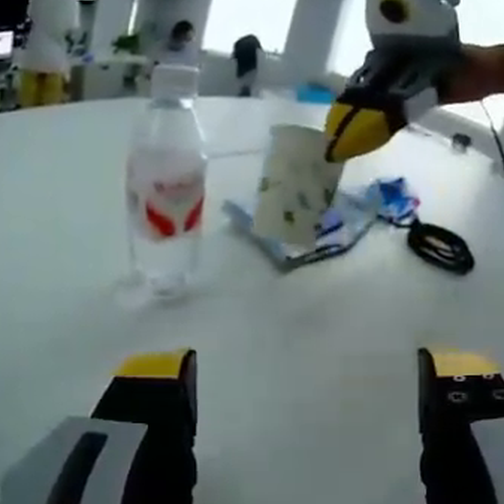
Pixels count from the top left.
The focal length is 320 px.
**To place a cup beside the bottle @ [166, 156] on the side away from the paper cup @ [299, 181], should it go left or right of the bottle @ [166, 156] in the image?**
left

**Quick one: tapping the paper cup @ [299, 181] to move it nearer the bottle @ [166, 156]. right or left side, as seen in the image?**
right

